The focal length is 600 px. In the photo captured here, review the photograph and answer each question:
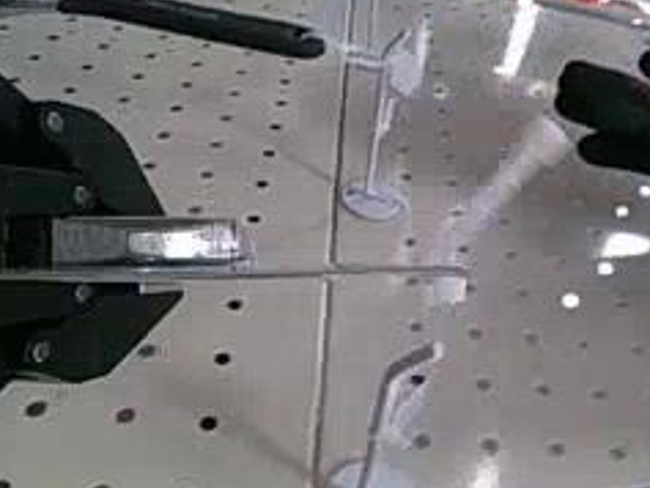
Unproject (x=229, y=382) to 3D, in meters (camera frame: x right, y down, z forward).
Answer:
(-0.036, 0.055, 0.242)

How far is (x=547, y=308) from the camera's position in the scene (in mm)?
293

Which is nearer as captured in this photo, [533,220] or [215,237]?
[215,237]

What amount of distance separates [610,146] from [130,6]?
225 mm

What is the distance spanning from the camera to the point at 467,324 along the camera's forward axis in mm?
279

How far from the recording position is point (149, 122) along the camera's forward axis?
1.181ft

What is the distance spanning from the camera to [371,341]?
0.265 metres

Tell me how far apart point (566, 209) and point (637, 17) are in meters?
0.157

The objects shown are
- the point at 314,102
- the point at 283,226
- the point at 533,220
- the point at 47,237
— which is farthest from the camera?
the point at 314,102

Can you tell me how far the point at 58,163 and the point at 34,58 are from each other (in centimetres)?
31.0

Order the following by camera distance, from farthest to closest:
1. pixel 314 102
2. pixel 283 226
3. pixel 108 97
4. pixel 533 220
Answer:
pixel 314 102 → pixel 108 97 → pixel 533 220 → pixel 283 226

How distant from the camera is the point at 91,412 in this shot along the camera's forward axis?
0.226m

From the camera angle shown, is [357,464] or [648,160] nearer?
[357,464]

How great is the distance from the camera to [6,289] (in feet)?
0.346

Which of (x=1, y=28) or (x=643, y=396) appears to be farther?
(x=1, y=28)

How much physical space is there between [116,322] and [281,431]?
0.117 m

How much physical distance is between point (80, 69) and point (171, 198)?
131 mm

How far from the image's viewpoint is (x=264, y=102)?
395 mm

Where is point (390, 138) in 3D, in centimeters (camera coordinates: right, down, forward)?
(4.4, -6.9, 38.9)

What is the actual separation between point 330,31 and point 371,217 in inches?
9.10

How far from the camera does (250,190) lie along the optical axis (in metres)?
0.329

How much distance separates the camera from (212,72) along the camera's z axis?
0.413 metres

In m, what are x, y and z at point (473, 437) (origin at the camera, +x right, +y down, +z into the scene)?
(0.060, 0.079, 0.234)
